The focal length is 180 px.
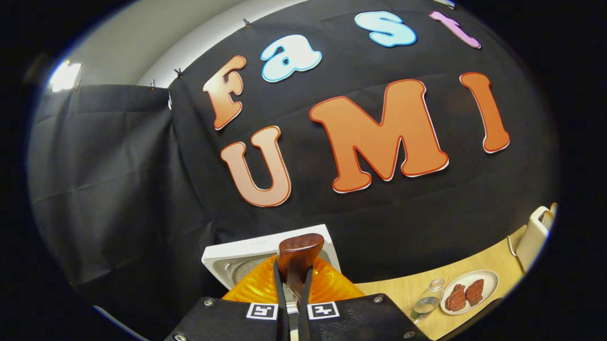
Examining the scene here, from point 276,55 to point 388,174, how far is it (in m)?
0.59

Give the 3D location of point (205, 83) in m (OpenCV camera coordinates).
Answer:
(-0.461, -0.484, 0.689)

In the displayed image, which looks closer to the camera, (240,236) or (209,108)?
(209,108)

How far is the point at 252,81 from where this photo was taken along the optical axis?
1.942 ft

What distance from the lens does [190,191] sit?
2.566ft

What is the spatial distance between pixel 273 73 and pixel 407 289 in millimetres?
918

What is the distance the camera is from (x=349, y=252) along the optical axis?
1.820 feet

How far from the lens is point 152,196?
0.58m

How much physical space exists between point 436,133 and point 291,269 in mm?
516

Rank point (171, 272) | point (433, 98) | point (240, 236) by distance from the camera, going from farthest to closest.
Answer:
point (240, 236) → point (171, 272) → point (433, 98)

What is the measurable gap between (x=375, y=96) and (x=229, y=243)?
52.2 cm

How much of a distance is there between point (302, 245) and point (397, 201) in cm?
46.2

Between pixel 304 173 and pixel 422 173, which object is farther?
pixel 304 173

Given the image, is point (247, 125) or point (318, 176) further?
point (247, 125)

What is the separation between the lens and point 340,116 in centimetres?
48.5

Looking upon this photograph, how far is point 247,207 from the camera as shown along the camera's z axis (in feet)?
2.40

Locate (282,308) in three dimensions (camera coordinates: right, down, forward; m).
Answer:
(-0.009, 0.077, 0.063)

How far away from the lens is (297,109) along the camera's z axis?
1.764ft

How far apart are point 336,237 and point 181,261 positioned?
0.68 m

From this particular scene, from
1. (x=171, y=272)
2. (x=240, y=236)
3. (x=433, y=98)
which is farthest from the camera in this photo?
(x=240, y=236)

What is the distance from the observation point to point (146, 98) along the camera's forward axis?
25.45 inches

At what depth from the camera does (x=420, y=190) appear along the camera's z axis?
1.448ft

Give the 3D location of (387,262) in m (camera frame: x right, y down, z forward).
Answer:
(0.299, 0.359, 0.505)
